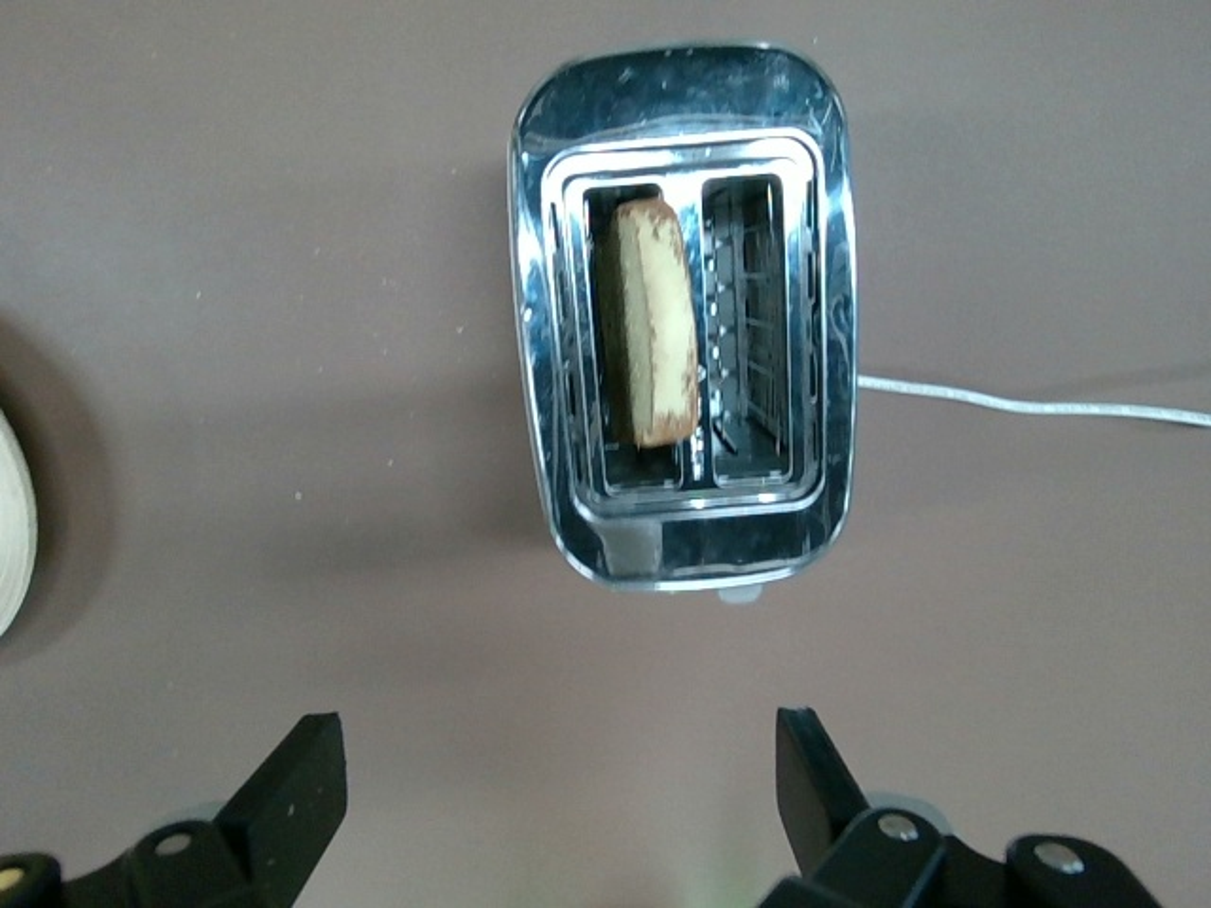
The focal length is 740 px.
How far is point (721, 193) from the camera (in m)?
0.348
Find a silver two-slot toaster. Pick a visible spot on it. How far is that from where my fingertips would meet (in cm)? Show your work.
Where the fingertips would meet: at (561, 723), depth ≈ 16.4 cm
Silver two-slot toaster: at (729, 133), depth ≈ 31.2 cm
Ahead = object depth - fingertip depth = 31.2 - 16.4 = 14.8 cm
Right of the fingertips ≈ 6.2 cm
Down from the fingertips ≈ -19.8 cm
Distance = √(ahead² + right² + down²) = √(14.8² + 6.2² + (-19.8)²) = 25.5 cm
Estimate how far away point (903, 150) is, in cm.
48.2
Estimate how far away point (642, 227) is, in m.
0.298
